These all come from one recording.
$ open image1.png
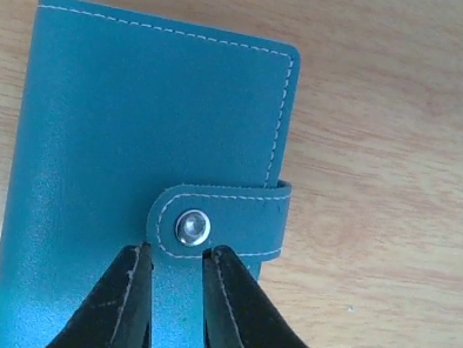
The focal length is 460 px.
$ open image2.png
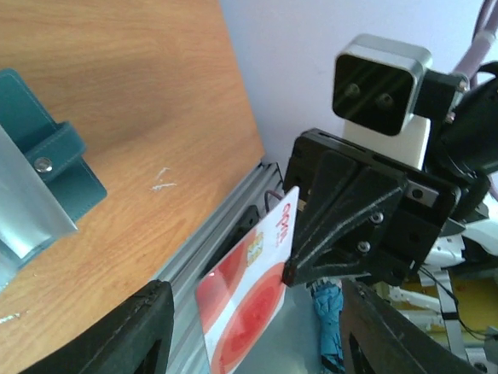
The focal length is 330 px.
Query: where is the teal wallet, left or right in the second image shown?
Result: left
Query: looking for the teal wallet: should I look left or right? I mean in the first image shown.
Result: left
